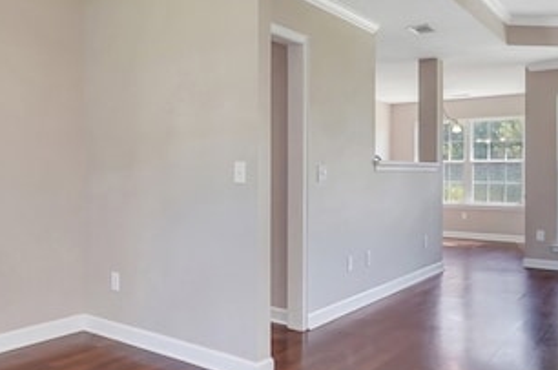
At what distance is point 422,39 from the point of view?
543 centimetres

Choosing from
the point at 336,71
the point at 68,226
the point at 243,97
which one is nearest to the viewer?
the point at 243,97

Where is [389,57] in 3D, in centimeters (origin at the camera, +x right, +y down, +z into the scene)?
(125, -149, 625)

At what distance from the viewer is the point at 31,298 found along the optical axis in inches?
135

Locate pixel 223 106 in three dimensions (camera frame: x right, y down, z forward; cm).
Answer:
(-33, -46, 302)

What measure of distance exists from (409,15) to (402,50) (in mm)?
1264

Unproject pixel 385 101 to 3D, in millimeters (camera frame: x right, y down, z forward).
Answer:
(2071, -1681, 10721)

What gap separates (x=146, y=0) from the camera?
10.9ft

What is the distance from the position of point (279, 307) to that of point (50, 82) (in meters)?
2.36

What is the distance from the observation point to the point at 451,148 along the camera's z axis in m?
10.1

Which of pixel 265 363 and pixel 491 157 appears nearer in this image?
pixel 265 363

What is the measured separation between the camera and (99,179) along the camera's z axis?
365cm

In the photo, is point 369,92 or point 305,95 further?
point 369,92

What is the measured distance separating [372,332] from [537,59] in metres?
4.37

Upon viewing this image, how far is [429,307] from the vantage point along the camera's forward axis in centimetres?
472

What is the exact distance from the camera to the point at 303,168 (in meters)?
3.90

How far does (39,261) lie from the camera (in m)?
3.45

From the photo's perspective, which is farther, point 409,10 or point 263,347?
point 409,10

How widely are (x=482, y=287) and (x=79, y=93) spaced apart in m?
4.35

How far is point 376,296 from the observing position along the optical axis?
4.91m

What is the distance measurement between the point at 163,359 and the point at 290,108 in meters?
1.98

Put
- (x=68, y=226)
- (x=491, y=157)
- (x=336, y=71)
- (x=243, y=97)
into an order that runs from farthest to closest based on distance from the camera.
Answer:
(x=491, y=157) → (x=336, y=71) → (x=68, y=226) → (x=243, y=97)

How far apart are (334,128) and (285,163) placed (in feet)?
1.81
